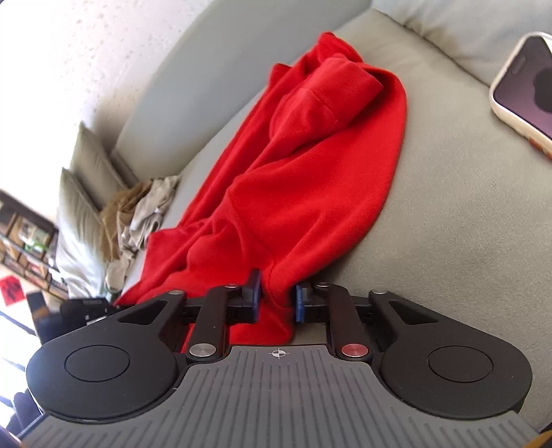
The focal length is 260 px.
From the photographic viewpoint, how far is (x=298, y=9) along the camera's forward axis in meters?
0.381

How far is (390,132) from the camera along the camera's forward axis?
142 millimetres

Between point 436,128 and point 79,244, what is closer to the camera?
point 436,128

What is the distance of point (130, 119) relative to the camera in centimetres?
65.4

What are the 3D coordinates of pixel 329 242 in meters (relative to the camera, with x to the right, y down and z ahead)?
(0.023, 0.012, 0.125)

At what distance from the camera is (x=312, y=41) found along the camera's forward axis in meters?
0.414

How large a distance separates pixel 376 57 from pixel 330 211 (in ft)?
0.721

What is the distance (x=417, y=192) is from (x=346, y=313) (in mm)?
83

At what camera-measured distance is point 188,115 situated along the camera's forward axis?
1.929 feet

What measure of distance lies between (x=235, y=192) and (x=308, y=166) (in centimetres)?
4.9

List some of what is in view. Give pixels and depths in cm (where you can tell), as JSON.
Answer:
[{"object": "red fleece garment", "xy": [310, 161], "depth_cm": 16.0}, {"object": "phone", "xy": [524, 90]}]

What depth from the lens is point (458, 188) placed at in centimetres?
10.5

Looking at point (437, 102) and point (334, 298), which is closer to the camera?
point (334, 298)

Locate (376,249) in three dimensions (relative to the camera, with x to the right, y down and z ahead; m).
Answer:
(0.047, 0.016, 0.123)

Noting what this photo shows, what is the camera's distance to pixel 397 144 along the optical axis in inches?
5.39

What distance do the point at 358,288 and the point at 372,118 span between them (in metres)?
0.112

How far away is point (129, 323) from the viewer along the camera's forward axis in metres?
0.063

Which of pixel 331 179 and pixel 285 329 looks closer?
pixel 285 329
